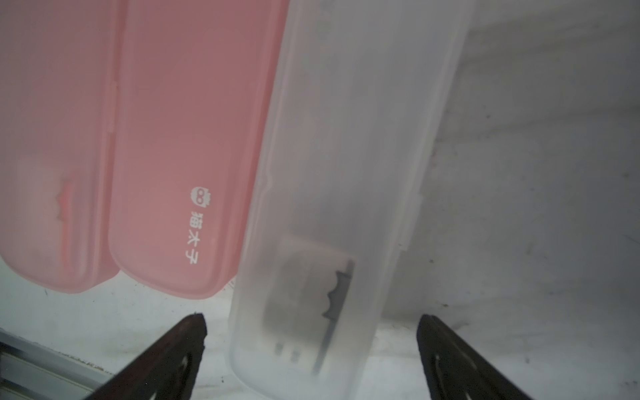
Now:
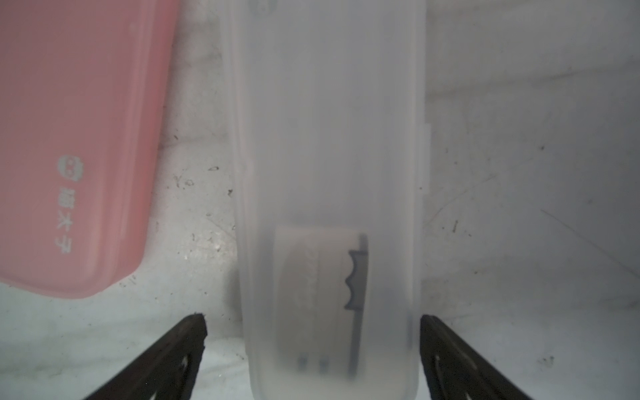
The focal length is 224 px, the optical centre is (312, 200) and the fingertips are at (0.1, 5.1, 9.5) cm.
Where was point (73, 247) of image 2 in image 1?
[199, 258]
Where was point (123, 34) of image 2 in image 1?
[245, 90]
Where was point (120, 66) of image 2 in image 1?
[241, 115]
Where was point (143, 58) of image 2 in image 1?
[259, 108]
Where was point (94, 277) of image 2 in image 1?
[212, 283]
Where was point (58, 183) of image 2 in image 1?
[190, 209]
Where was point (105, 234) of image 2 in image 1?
[222, 249]
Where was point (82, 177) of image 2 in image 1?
[209, 204]
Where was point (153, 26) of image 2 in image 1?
[267, 82]
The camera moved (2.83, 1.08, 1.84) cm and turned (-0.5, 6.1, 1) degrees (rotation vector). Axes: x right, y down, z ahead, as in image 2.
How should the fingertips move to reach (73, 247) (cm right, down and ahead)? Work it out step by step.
In image 1: (199, 258)
Lens distortion: small
With the camera's turn undone = (199, 258) rotated by (0.5, -6.1, -1) degrees = (169, 262)
Disparity in x = 169 - 73 = 96 px
Pixels from centre = 169 - 312 = -143 px
Depth = (focal length * move right - pixels from centre * move ahead) / disparity = (224 * 2.83 - (-143) * 1.84) / 96 = (633.92 - (-263.12)) / 96 = 897.04 / 96 = 9.3 cm
Right of the camera ~ -10.0 cm
Down from the camera ~ 1.8 cm
From the fingertips = (right, down, depth) - fingertips = (-10.0, 1.8, 9.3) - (0.1, 5.1, 9.5) = (-10.1, -3.3, -0.2) cm
If I closed now, would that point be between the fingertips? no
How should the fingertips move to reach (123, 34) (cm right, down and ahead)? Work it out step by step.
In image 1: (245, 90)
Lens distortion: small
With the camera's turn undone = (245, 90) rotated by (0.5, -6.1, -1) degrees = (216, 85)
Disparity in x = 216 - 123 = 93 px
Pixels from centre = 216 - 312 = -96 px
Depth = (focal length * move right - pixels from centre * move ahead) / disparity = (224 * 2.83 - (-96) * 1.84) / 93 = (633.92 - (-176.64)) / 93 = 810.56 / 93 = 8.7 cm
Right of the camera ~ -7.4 cm
Down from the camera ~ -6.0 cm
From the fingertips = (right, down, depth) - fingertips = (-7.4, -6.0, 8.7) - (0.1, 5.1, 9.5) = (-7.5, -11.1, -0.8) cm
If I closed now, would that point be between the fingertips? no
